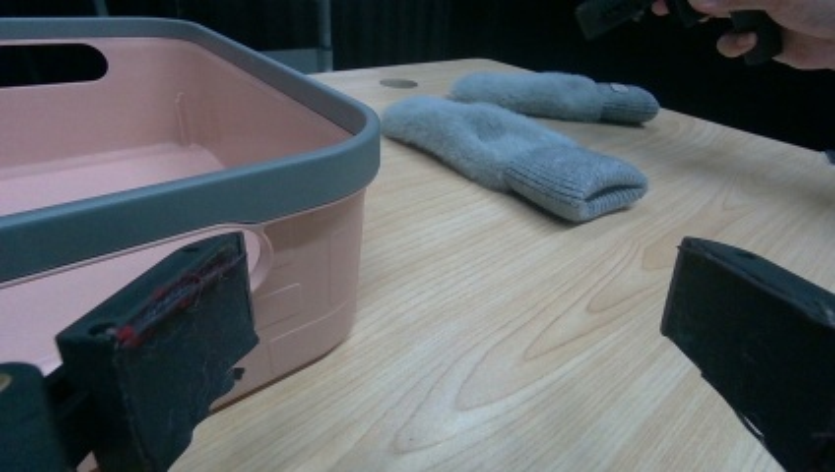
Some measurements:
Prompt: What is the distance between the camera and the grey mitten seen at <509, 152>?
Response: 30.9 cm.

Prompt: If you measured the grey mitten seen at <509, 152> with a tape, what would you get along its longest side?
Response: Around 20.3 cm long.

